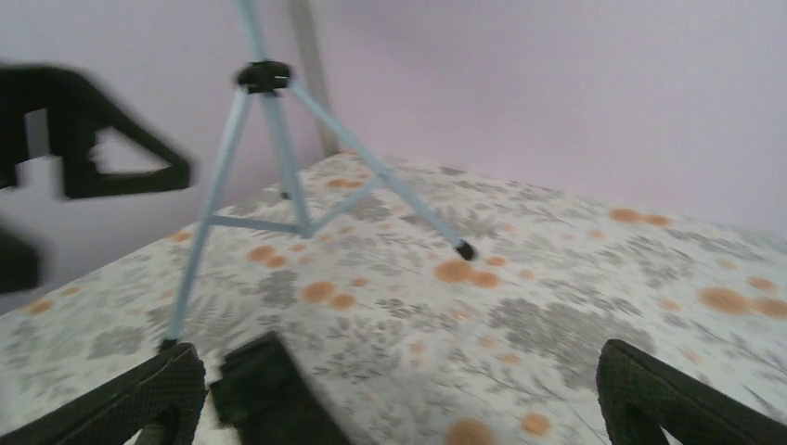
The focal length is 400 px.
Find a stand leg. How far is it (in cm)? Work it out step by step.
Location: (331, 122)
Opposite edges: (291, 83), (472, 257)
Apparent span = sqrt((472 - 291)^2 + (257 - 83)^2) = 251 px
Actual span: about 29.9 cm
Distance from the camera = focal length * actual span / apparent span = 400 * 29.9 / 251 = 47.6 cm
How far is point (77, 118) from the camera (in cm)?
19.6
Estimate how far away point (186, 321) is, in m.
0.483
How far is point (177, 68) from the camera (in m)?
0.673
